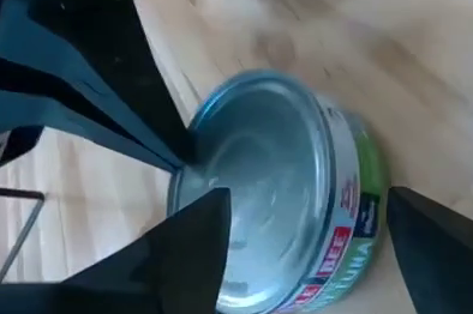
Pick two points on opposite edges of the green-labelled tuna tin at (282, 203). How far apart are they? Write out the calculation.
True size: about 8.8 cm
Edges: (227, 81), (328, 304)
Size in the image = sqrt((328 - 227)^2 + (304 - 81)^2) = 245 px
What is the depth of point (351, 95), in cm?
14.9
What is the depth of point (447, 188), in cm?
11.7
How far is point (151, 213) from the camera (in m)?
0.23
